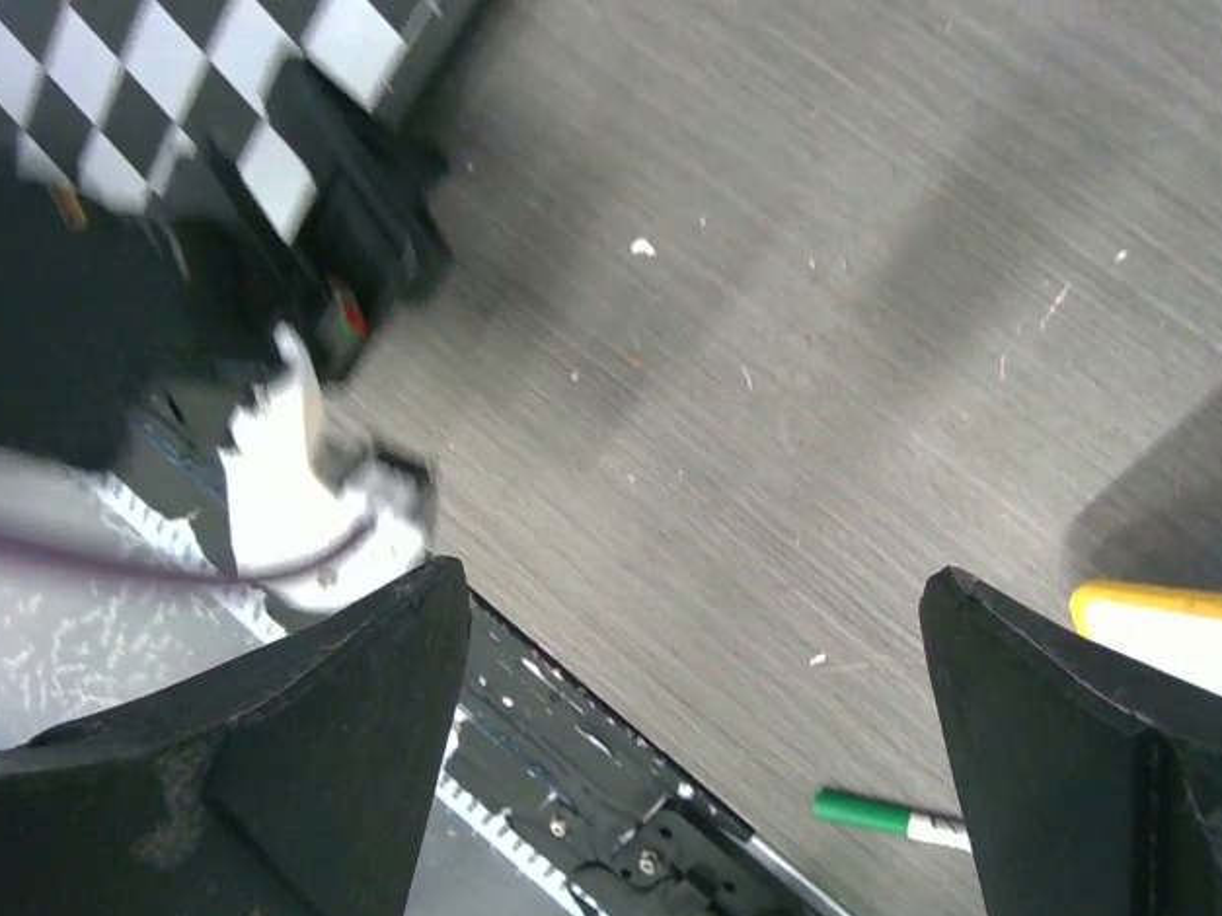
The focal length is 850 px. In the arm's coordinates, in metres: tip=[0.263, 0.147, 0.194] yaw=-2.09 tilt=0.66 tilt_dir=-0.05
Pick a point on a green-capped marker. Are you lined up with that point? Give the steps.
Green-capped marker: at (850, 809)
Where the gripper would land if it went straight down: (863, 392)
Gap right in the picture ≈ 0.005 m
Gap up in the picture ≈ -0.185 m
Picture right, in the arm's axes = (cos(yaw), sin(yaw)) = (cos(-2.09), sin(-2.09)) = (-0.496, -0.868)
Picture up, in the arm's axes = (-sin(yaw), cos(yaw)) = (0.868, -0.496)
Move = gap right × picture right + gap up × picture up = 0.005 × (-0.496, -0.868) + (-0.185) × (0.868, -0.496) = (-0.163, 0.087) m
New position = tip + move = (0.263, 0.147) + (-0.163, 0.087) = (0.100, 0.234) m
Distance to move = √((-0.163)² + 0.087²) = 0.185 m
Lined up (within 0.02 m)? 0.185 ≥ 0.02, so no
